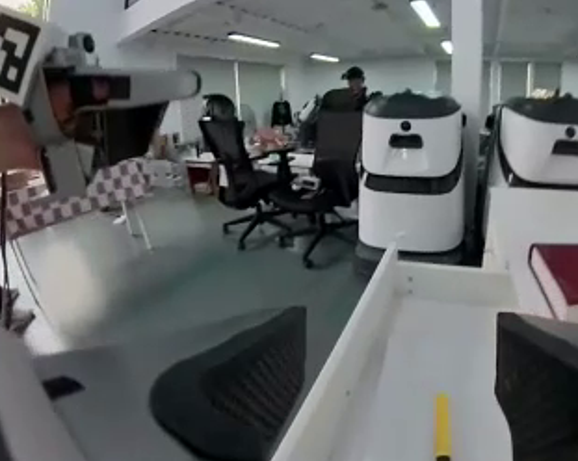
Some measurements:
### what is distance of the point at pixel (441,441) to the camera
I need it in m. Round it. Answer in JSON.
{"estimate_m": 0.3}

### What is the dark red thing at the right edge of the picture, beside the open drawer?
It looks like a dark red book.

### Which one is deeper in the image, the surface at (157,290) or the surface at (465,341)? Answer in JSON.
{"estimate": "surface at (157,290)"}

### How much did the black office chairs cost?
The photo doesn't show what the chairs cost, so I can't tell.

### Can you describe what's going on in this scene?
This is an indoor office or lab space with a grey-green floor, black office chairs and bright ceiling lights. White and black machines stand near a pillar, and a person in a dark cap is in the background. In front, two black gripper fingers are near an open white drawer with a yellow object inside.

### Between the surface at (419,173) and the drawer at pixel (333,381), which is nearer the lens? Answer in JSON.
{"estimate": "drawer at pixel (333,381)"}

